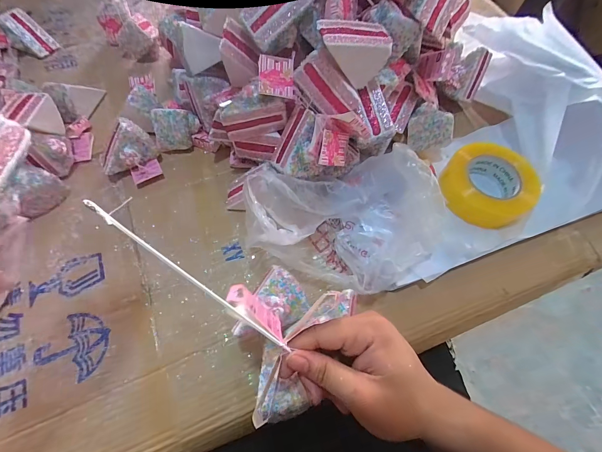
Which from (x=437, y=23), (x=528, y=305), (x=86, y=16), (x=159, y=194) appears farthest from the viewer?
(x=528, y=305)

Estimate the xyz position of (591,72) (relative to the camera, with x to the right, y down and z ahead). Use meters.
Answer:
(0.439, -0.231, 0.439)

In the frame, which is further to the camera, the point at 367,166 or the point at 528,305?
the point at 528,305

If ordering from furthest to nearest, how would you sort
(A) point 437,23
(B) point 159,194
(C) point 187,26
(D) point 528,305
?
(D) point 528,305
(B) point 159,194
(C) point 187,26
(A) point 437,23

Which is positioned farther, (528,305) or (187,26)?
(528,305)

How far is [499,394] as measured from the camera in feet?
3.227

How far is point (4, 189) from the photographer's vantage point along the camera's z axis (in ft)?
0.596

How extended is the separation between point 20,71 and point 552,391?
1753mm

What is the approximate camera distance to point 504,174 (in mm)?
463

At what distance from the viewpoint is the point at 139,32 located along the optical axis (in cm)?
56.1

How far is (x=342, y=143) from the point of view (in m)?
0.405

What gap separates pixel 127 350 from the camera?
1.238ft

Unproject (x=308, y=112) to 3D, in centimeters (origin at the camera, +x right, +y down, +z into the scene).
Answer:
(1.0, -15.1, 38.6)

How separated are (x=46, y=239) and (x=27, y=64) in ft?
1.452

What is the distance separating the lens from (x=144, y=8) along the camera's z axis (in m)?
0.689

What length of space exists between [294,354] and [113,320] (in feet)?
0.973

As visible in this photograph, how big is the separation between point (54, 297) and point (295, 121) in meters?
0.413

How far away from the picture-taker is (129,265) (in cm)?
42.2

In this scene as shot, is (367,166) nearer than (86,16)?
Yes

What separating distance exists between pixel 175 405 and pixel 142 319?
11.7cm

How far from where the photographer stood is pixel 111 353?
37.7 cm

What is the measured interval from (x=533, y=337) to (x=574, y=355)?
129 millimetres

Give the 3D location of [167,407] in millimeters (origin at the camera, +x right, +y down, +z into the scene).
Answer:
(-160, 216, 347)
